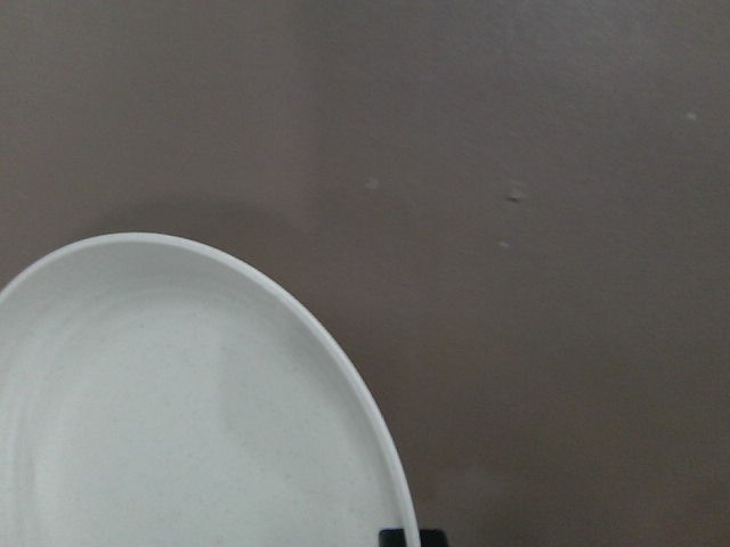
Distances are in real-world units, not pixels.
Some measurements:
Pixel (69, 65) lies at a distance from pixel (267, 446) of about 19.3 centimeters.
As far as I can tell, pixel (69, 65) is 24.1 centimeters from the camera.
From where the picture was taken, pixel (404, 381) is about 19.9 centimeters away.
